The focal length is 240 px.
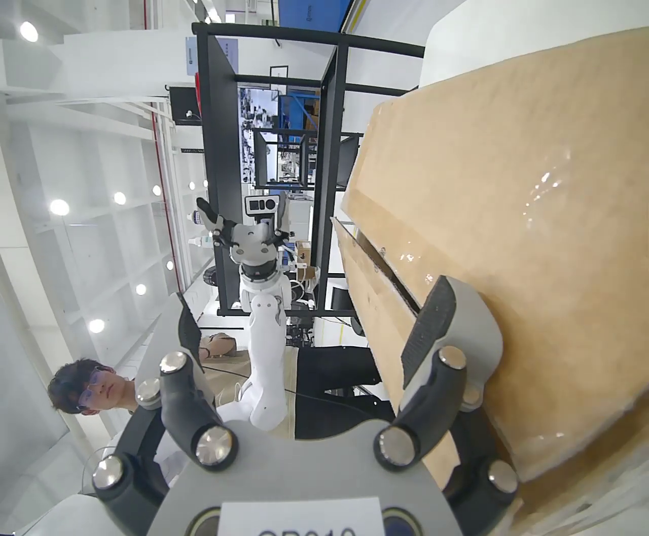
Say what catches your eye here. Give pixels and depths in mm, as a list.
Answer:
- cardboard (507,203): 92 mm

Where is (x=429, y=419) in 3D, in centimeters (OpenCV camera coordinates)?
(2.8, 3.8, 6.2)

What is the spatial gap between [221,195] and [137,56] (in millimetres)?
3285

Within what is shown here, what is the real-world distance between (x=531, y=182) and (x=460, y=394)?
0.08 m

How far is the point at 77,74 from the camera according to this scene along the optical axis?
2.46 metres

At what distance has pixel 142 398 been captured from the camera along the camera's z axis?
7.3cm

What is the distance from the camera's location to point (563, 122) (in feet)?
0.24

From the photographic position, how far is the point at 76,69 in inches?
95.95

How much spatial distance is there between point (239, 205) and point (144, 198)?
15.674 feet

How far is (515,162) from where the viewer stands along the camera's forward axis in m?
0.09

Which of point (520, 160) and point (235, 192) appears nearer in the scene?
point (520, 160)

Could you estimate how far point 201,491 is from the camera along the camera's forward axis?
0.05m

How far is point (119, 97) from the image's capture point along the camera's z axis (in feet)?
8.67

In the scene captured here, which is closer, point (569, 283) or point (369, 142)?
point (569, 283)

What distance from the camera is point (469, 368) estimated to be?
0.08 m

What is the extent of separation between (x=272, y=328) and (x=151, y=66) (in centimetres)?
360.5

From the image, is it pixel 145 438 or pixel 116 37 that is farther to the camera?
pixel 116 37

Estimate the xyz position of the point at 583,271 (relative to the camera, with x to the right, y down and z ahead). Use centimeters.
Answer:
(7.7, 0.0, 6.8)
